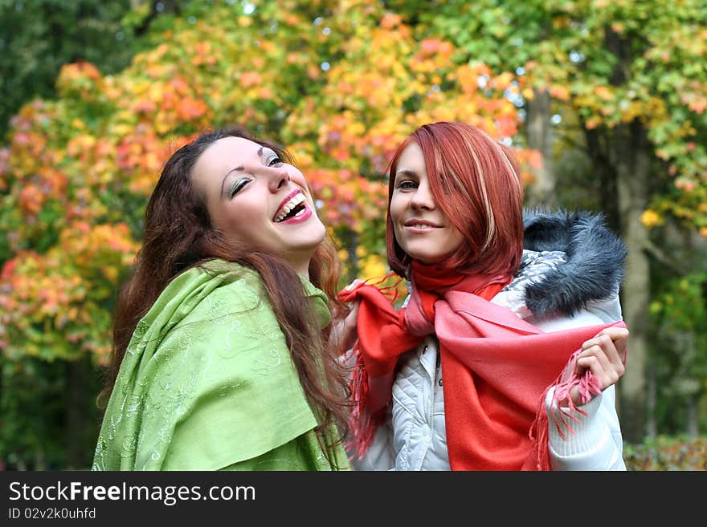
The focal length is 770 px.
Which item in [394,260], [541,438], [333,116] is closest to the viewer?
[541,438]

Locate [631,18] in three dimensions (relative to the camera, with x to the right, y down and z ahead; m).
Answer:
(2.34, -2.06, 6.51)

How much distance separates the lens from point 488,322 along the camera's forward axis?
198 cm

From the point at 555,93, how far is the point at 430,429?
4.79 metres

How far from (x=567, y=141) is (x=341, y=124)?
5.42 metres

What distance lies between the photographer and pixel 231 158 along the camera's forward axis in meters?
2.12

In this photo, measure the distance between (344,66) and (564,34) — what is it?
7.10 ft

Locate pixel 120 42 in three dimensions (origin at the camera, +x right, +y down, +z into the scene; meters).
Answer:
(-3.06, -2.91, 10.18)

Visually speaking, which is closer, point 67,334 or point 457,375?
point 457,375

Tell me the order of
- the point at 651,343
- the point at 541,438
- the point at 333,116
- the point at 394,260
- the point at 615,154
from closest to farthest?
the point at 541,438 < the point at 394,260 < the point at 333,116 < the point at 615,154 < the point at 651,343

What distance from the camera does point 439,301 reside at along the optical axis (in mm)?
2141

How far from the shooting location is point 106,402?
2334 mm

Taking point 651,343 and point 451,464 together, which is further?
point 651,343

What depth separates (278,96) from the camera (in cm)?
617

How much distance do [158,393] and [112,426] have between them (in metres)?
0.25

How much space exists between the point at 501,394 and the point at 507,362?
0.11 metres

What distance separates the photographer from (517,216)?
2113 mm

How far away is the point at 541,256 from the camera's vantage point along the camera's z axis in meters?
2.21

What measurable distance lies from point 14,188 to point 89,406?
7.03m

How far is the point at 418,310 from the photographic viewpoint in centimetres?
214

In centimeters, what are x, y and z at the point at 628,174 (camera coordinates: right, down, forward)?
(311, -101, 873)

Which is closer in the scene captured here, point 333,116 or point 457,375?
point 457,375

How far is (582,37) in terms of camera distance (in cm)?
654
